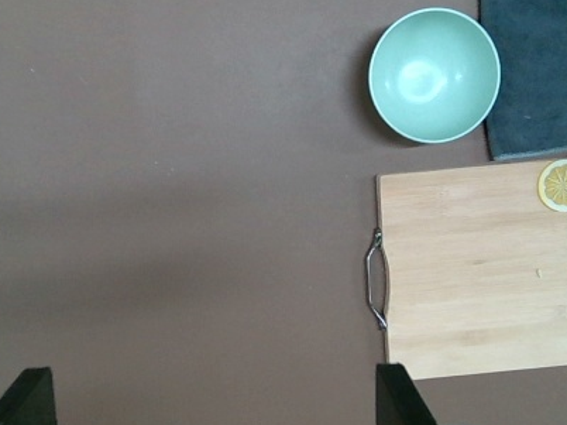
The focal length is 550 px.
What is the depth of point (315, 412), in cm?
62.6
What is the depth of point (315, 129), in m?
0.60
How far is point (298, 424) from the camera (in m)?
0.63
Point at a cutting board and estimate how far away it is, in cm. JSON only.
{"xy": [490, 270], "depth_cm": 60.6}
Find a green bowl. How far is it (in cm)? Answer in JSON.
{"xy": [436, 65], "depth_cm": 57.8}
